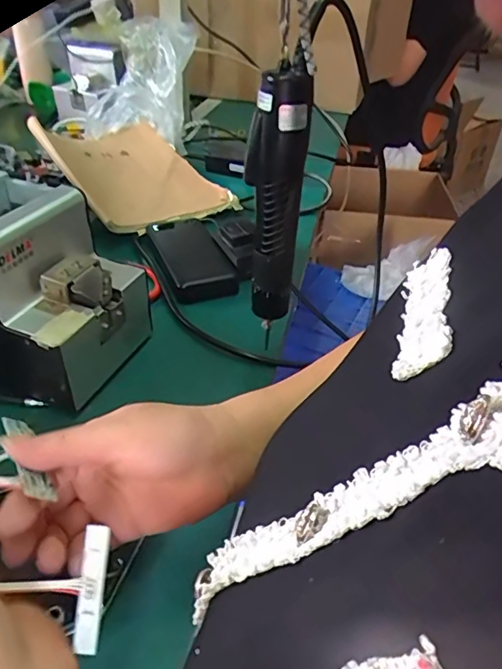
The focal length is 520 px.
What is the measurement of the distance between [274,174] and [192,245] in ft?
0.832

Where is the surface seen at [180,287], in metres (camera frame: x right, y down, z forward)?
(-0.078, -0.051, 0.570)

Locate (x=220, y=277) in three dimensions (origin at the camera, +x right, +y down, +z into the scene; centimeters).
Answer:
(-3.5, -6.5, 58.6)

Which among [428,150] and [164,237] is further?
[428,150]

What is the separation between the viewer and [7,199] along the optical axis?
1.607 ft

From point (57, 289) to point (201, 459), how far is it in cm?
21.7

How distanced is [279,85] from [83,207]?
8.18 inches

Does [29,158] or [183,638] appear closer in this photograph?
[183,638]

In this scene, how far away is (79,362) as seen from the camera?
16.66 inches

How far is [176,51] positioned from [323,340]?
0.685 meters

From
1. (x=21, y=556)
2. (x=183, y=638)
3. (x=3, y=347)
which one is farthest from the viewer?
(x=3, y=347)

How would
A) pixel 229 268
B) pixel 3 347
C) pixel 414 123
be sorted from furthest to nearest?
pixel 414 123, pixel 229 268, pixel 3 347

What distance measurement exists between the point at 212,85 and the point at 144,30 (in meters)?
0.283

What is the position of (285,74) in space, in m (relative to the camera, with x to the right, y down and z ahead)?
(0.024, -0.186, 0.370)

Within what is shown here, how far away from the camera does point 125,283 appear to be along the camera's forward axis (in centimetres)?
46.3

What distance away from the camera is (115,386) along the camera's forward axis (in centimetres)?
47.0

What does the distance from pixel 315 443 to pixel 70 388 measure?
0.755 ft

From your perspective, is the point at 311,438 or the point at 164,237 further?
the point at 164,237

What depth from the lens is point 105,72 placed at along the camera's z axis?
120.7 centimetres

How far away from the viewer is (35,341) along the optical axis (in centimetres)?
39.6

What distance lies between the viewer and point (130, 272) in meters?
0.482

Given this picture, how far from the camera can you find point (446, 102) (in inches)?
83.77

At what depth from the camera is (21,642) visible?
0.699 feet
